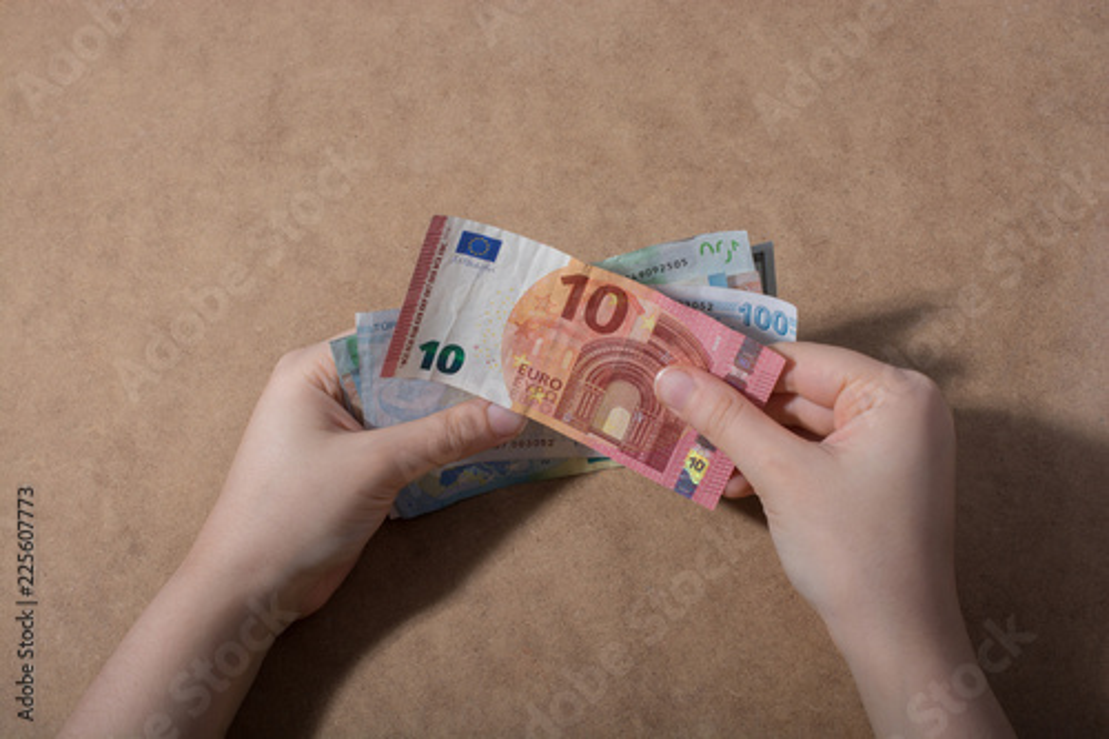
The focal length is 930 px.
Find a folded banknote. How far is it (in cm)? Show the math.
Pixel: (577, 345)
Edge pixels: (409, 287), (759, 402)
Apparent span = √((759 - 409)² + (402 - 287)²) = 368 px
Actual span ≈ 12.2 cm
Distance = focal length · actual span / apparent span = 930 · 12.2 / 368 = 30.8 cm
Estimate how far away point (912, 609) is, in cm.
27.9
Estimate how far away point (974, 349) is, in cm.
35.3
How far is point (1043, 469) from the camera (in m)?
0.343
